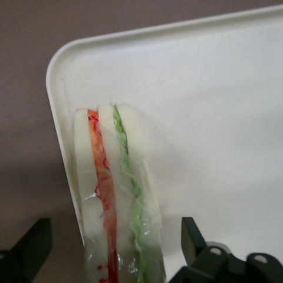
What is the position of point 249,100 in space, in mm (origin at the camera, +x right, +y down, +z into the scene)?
(97, -37, 202)

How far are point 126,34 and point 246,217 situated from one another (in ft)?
0.65

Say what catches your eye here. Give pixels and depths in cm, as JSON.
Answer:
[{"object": "wedge", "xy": [118, 195], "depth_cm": 14.6}]

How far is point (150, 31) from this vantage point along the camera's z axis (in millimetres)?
193

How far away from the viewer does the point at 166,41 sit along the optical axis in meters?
0.20

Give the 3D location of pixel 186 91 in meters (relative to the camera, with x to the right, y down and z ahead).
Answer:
(0.040, -0.044, 0.200)

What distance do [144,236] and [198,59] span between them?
150 mm

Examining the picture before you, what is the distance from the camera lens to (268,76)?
0.20 meters

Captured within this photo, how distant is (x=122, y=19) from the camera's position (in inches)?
7.66

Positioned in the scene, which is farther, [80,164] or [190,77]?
[190,77]

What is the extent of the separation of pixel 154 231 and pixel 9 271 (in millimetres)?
74

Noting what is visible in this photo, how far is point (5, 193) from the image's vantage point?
210 mm

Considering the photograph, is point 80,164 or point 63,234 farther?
point 63,234

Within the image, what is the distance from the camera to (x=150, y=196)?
15.0 centimetres

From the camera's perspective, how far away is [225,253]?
0.10 m

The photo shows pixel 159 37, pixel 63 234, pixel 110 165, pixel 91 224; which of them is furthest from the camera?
pixel 63 234

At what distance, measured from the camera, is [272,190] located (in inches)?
8.35

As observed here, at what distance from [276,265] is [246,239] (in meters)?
0.14
